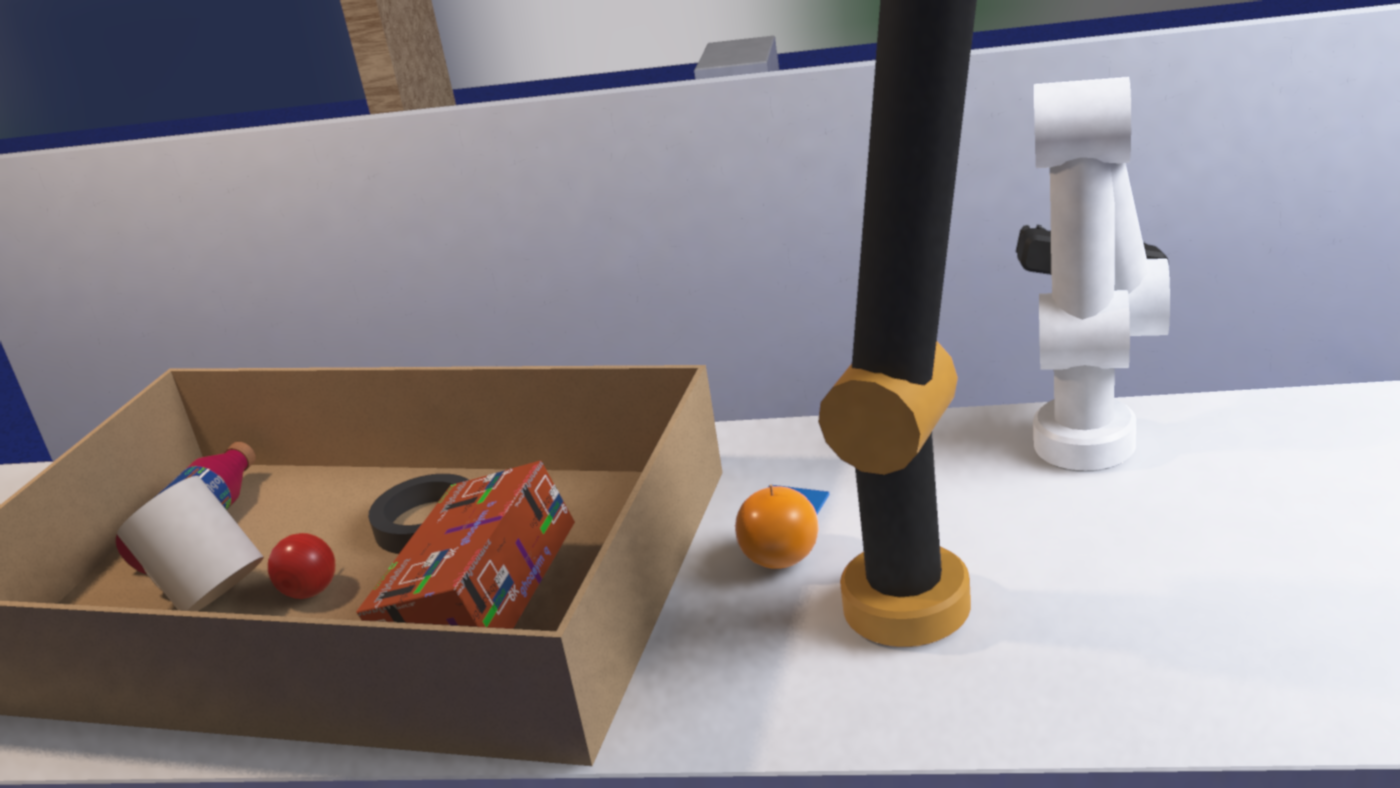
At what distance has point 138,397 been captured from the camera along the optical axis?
4.488 feet

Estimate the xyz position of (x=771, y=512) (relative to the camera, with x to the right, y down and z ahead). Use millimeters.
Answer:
(60, 100, 1117)

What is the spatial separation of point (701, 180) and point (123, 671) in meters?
0.863

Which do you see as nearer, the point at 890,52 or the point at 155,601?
the point at 890,52

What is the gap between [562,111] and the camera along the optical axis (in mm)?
1585

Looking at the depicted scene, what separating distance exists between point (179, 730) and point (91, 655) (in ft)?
0.301

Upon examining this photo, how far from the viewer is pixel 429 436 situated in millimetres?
1369

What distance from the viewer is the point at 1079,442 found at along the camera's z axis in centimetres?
120.0

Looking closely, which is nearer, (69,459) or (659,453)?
(659,453)

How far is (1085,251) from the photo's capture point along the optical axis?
1.135 meters

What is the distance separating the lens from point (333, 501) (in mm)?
1357

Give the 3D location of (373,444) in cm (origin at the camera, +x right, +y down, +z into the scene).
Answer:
(-34.3, 5.3, 139.4)

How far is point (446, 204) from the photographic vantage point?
1.663 metres

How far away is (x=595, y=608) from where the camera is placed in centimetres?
97.6

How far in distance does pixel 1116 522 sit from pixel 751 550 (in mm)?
316

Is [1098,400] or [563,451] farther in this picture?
[563,451]

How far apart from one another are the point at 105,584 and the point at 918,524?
793 millimetres
